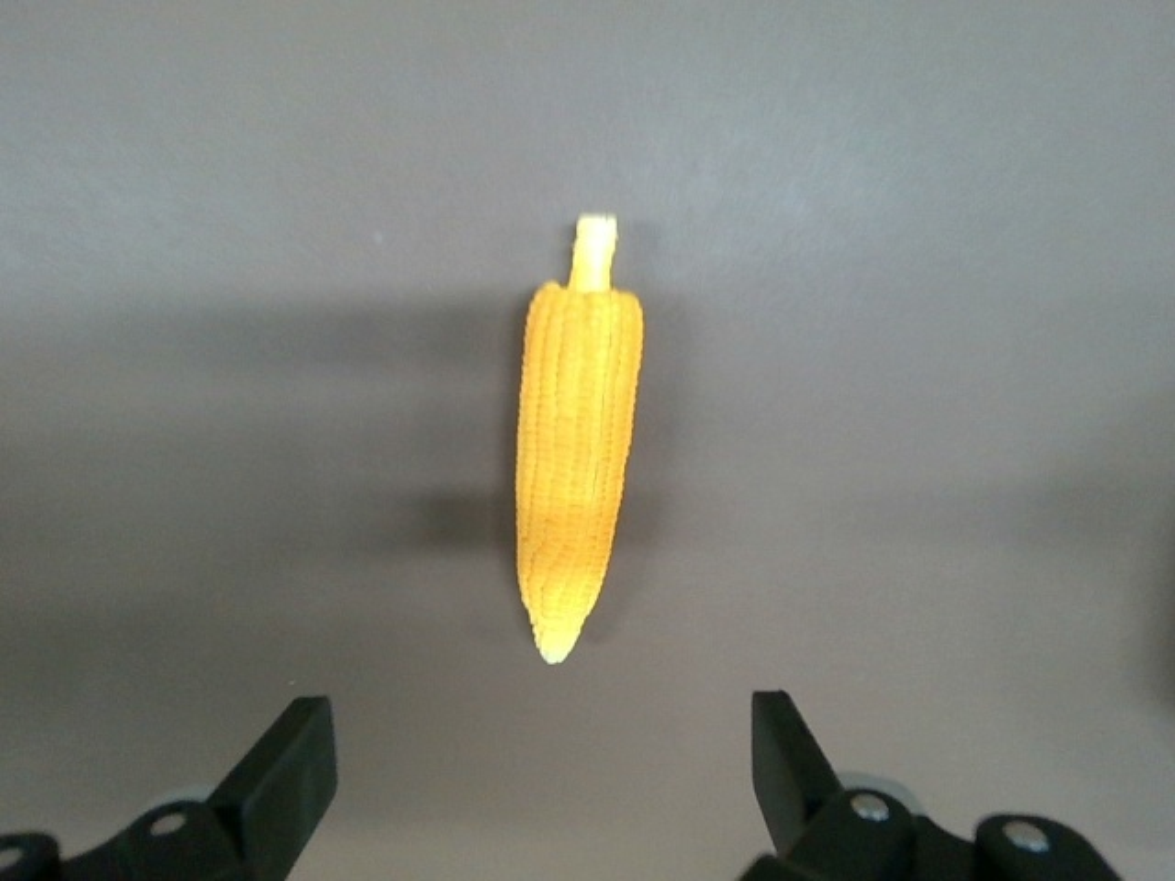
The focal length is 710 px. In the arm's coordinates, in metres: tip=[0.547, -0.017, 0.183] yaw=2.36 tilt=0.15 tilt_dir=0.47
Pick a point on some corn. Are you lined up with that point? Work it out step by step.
Corn: pixel (584, 325)
Going straight down, the gripper lands at: (579, 497)
Gap right in the image: about 0.002 m
Gap up in the image: about 0.073 m
Image right, in the arm's axes = (cos(yaw), sin(yaw)) = (cos(2.36), sin(2.36)) = (-0.710, 0.704)
Image up, in the arm's axes = (-sin(yaw), cos(yaw)) = (-0.704, -0.710)
Move = gap right * image right + gap up * image up = 0.002 * (-0.710, 0.704) + 0.073 * (-0.704, -0.710) = (-0.053, -0.050) m
Goal = tip + move = (0.547, -0.017) + (-0.053, -0.050) = (0.494, -0.067) m
Distance to move = sqrt((-0.053)^2 + (-0.050)^2) = 0.073 m
Lined up (within 0.02 m)? 0.073 >= 0.02, so no
